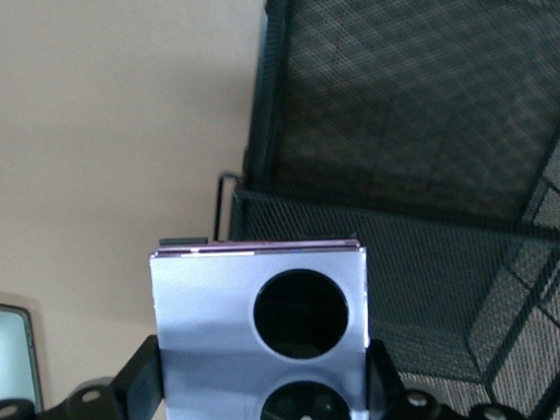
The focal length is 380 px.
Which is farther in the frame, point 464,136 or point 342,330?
point 464,136

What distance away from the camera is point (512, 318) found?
331 mm

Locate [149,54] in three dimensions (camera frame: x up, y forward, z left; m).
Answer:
(0.128, 0.317, 0.108)

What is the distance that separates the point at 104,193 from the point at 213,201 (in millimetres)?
106

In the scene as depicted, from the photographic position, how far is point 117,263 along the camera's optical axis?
1.324 feet

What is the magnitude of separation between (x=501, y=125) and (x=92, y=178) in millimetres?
371

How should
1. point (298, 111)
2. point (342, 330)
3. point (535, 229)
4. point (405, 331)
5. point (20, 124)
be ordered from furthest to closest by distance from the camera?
point (405, 331), point (20, 124), point (298, 111), point (535, 229), point (342, 330)

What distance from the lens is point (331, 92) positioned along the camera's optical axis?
314 mm

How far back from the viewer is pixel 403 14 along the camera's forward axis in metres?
0.287

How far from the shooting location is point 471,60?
0.296 meters

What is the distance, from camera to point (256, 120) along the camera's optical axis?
0.761 feet

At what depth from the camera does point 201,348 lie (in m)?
0.140

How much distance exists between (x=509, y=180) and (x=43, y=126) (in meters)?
0.422

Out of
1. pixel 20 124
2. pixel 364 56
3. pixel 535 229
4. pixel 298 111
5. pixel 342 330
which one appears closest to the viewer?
pixel 342 330

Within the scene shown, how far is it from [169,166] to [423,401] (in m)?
0.303

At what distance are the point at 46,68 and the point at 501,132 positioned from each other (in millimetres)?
390

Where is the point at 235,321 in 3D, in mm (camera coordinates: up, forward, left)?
(-40, 138, 16)

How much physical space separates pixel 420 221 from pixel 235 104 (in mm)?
199

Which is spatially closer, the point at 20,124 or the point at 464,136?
the point at 464,136

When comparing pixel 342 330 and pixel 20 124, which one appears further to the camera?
pixel 20 124

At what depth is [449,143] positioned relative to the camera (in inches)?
12.76

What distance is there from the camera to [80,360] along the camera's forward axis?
0.465 m

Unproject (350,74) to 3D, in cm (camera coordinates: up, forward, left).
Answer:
(11.0, 30.7, -5.7)
